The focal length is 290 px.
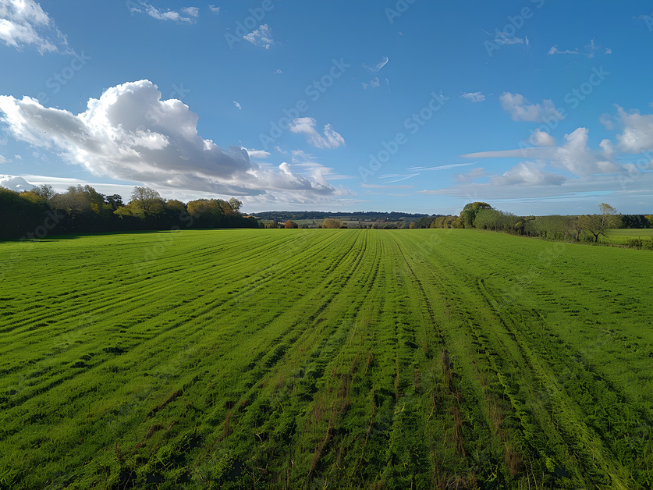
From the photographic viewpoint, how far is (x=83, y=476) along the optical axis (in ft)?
16.4

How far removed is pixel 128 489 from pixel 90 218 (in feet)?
260

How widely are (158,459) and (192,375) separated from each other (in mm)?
2698

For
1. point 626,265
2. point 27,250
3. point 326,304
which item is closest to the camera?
point 326,304

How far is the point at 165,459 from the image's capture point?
530cm

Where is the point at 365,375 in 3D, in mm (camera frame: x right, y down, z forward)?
(1094, 3531, 7678)

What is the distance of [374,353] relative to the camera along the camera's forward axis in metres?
8.95

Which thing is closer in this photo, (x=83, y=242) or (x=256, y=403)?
(x=256, y=403)

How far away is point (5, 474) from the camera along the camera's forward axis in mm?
5080

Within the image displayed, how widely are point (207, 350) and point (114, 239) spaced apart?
1821 inches

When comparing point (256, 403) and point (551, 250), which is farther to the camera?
point (551, 250)

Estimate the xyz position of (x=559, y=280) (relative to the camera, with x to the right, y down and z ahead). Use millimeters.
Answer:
(15174, 2331, 17413)

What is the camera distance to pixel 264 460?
516cm

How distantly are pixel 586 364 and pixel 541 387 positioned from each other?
7.99ft

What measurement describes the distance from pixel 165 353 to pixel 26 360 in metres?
3.51

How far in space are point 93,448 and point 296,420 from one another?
361 cm

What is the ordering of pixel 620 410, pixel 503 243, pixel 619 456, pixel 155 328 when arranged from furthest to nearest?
pixel 503 243, pixel 155 328, pixel 620 410, pixel 619 456

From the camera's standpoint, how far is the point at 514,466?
4729 millimetres

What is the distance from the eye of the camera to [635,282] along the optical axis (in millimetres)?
16409

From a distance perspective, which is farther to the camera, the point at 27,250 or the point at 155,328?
the point at 27,250

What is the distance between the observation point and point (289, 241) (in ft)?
153

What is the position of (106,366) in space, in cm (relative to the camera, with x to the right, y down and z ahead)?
(-599, 336, 847)

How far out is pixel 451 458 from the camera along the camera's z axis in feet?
16.3
